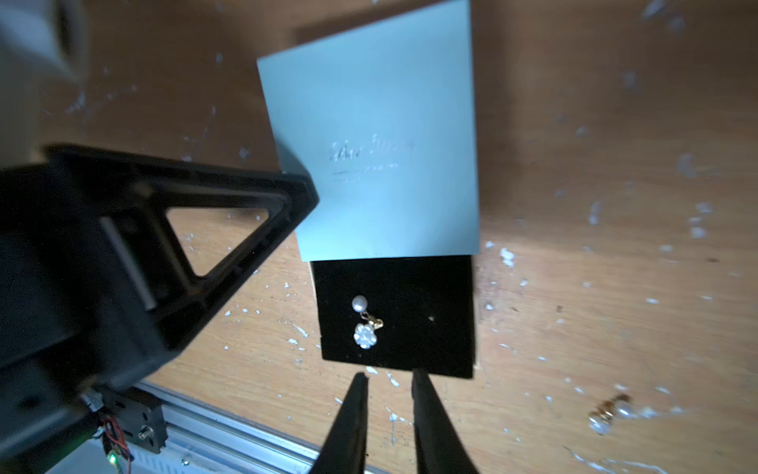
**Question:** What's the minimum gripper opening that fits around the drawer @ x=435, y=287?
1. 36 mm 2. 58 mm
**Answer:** 2

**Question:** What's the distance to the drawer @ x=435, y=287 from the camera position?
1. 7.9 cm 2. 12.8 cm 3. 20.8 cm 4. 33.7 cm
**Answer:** 2

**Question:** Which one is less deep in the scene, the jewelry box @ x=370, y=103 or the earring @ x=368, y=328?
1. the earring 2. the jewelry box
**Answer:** 2

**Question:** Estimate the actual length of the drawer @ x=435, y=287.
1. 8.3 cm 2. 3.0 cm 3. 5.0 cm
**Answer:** 1

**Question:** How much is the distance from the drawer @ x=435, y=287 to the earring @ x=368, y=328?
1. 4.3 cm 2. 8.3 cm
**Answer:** 1

